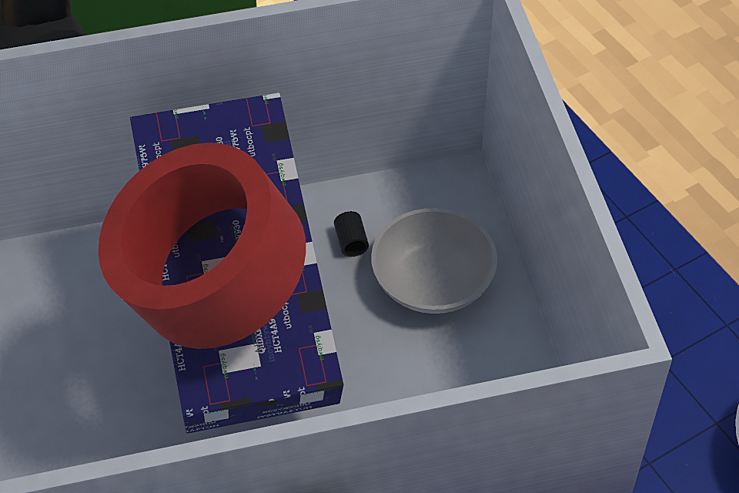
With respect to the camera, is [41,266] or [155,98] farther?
[41,266]

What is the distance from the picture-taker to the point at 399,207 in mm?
984

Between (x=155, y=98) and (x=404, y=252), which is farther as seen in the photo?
(x=404, y=252)

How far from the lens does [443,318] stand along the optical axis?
92.8 cm

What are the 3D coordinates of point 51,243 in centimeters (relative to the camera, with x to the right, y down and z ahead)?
(-21.8, -0.2, 96.9)

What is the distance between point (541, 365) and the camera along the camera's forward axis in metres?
0.91

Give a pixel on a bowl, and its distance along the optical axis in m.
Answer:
(434, 259), 0.952 m

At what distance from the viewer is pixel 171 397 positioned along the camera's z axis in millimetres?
894

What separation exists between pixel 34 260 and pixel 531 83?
0.36 m

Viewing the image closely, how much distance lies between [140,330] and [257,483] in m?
0.24

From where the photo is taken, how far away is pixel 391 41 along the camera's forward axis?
904mm

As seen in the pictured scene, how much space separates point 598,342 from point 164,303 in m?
0.25

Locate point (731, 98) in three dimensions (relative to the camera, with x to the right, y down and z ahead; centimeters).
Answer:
(52.9, -21.6, 205.9)

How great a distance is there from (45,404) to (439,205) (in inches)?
11.80

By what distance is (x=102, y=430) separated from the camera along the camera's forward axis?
880 millimetres

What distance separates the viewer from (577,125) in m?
1.03

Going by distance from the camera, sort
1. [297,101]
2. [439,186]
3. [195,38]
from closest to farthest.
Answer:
[195,38]
[297,101]
[439,186]

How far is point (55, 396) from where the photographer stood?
0.90 meters
